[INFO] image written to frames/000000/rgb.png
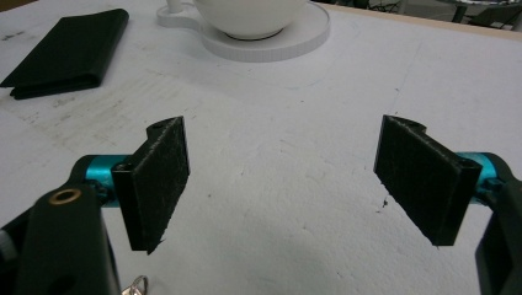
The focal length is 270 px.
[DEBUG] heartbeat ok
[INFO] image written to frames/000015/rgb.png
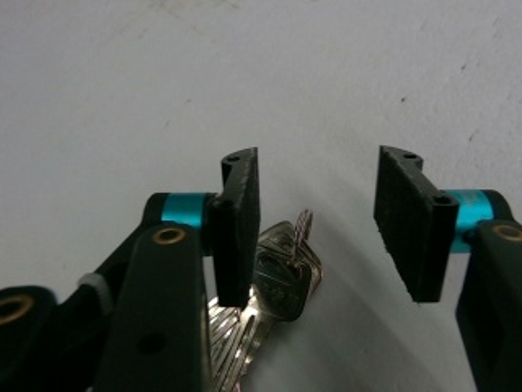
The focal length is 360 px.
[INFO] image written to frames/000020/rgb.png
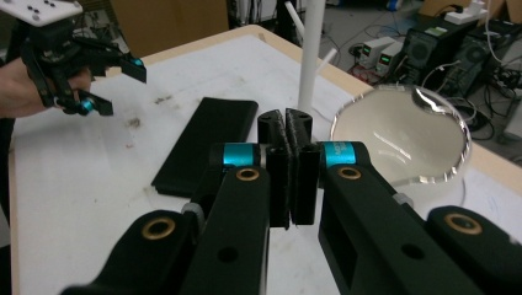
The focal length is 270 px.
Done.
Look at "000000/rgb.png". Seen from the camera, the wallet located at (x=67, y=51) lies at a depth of 0.311 m.
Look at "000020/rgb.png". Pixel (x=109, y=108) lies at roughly 0.321 m from the camera.
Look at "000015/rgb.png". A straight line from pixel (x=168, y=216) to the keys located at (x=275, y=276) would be 0.046 m long.
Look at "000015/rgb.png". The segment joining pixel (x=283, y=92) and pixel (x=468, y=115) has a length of 0.073 m.
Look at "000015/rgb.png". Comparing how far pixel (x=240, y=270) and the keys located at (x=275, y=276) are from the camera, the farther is the keys located at (x=275, y=276).
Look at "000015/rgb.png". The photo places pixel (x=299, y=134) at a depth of 0.139 m.
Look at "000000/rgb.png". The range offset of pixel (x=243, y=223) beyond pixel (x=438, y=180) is 0.087 m.
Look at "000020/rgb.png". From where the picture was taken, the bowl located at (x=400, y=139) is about 0.320 m away.
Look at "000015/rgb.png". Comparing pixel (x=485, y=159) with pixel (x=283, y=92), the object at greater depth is pixel (x=283, y=92).
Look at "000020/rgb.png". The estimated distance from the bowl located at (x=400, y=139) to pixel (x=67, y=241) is 0.401 m.
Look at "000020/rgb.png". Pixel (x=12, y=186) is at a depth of 0.354 m.
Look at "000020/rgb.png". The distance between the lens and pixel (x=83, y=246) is 0.291 m.
